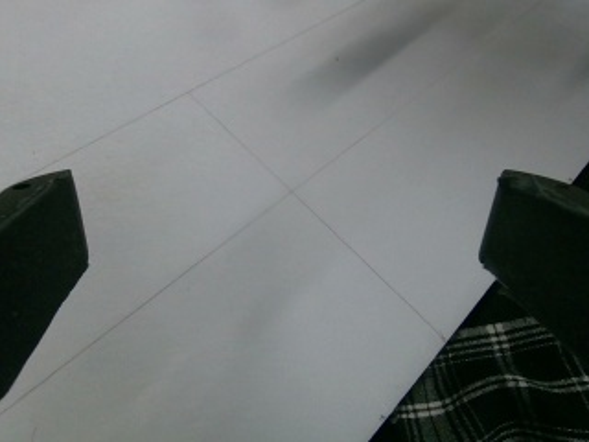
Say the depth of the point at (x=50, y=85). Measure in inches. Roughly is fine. About 9 inches
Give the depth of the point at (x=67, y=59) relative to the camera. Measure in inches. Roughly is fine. About 9 inches
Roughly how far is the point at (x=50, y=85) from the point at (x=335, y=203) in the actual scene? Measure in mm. About 178 millimetres
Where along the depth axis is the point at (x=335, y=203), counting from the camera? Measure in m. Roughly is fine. About 0.22 metres
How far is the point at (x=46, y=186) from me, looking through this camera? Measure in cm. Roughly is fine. About 7 centimetres
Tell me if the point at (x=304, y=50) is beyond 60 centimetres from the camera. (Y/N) N
